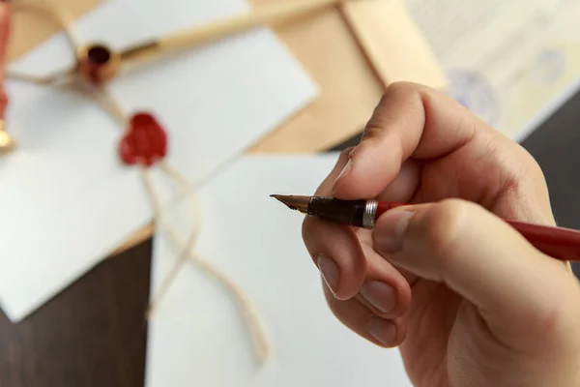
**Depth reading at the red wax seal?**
351 mm

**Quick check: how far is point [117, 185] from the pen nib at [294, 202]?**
122 mm

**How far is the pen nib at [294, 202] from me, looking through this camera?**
252 mm

